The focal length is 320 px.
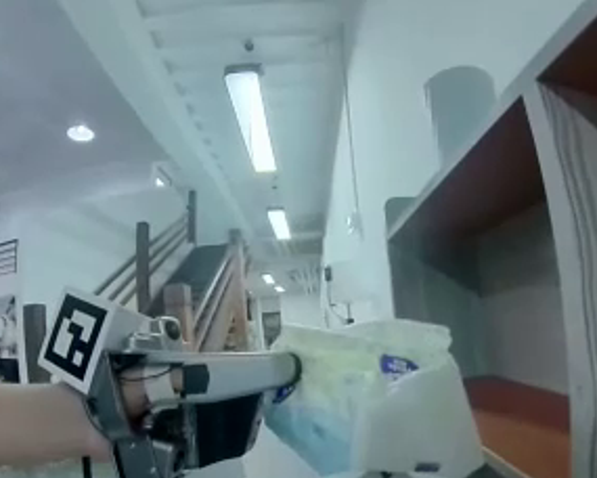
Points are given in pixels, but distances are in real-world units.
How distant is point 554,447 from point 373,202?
3.519ft

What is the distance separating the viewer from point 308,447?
0.18 metres

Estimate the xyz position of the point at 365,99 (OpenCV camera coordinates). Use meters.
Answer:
(0.246, -0.570, 1.260)

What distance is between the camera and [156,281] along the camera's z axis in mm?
4711

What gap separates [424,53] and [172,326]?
0.67 metres

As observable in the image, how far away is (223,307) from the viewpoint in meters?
3.67

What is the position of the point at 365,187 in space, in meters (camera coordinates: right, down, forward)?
(0.271, -0.220, 1.323)

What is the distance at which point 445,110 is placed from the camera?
29.0cm

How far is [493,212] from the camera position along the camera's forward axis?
11.90 inches

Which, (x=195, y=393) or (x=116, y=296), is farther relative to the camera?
(x=116, y=296)

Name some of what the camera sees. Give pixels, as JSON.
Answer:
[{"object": "pack", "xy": [369, 390]}]

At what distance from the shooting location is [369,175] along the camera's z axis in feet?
4.02

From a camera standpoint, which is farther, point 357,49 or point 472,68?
point 357,49

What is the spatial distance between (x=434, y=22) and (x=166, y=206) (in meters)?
5.18

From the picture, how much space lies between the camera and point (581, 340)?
0.290ft

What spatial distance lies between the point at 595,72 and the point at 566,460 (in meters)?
0.21

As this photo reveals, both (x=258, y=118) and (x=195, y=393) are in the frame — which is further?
(x=258, y=118)

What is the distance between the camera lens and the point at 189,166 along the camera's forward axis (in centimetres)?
305.6
